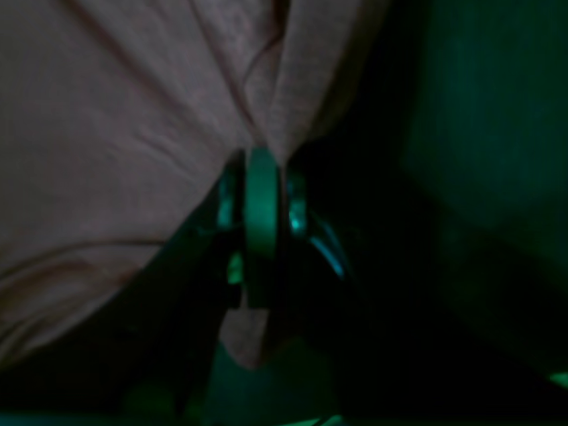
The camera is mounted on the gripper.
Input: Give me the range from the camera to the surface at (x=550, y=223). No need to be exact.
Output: 12 cm
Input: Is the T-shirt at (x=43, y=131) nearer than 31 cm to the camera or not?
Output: yes
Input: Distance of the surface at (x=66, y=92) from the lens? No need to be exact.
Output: 18 cm
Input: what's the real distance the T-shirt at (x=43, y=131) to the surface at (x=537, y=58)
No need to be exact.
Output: 22 cm
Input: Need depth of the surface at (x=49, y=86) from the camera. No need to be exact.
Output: 18 cm
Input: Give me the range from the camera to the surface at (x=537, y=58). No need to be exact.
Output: 11 cm
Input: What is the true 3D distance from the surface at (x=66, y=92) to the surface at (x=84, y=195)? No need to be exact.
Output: 5 cm
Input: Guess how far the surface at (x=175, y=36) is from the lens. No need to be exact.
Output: 14 cm
